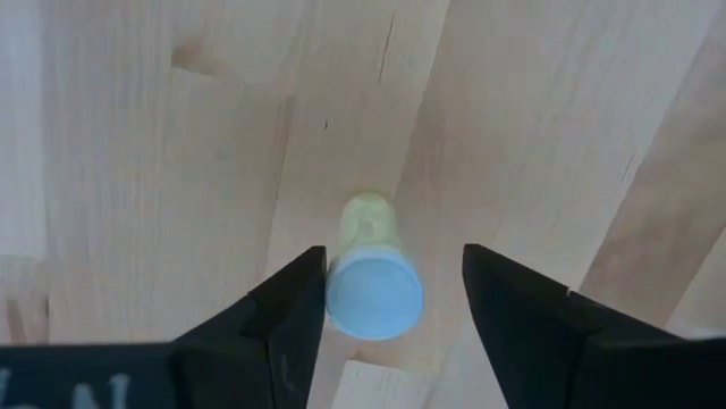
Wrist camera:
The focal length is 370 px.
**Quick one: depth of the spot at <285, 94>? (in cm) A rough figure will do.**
roughly 14 cm

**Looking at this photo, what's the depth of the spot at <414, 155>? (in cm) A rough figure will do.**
roughly 15 cm

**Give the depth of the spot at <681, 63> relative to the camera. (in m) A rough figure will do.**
roughly 0.13 m

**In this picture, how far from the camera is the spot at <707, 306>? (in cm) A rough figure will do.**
roughly 16 cm

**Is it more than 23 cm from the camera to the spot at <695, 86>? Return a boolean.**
false

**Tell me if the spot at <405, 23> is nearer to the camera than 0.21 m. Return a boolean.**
true

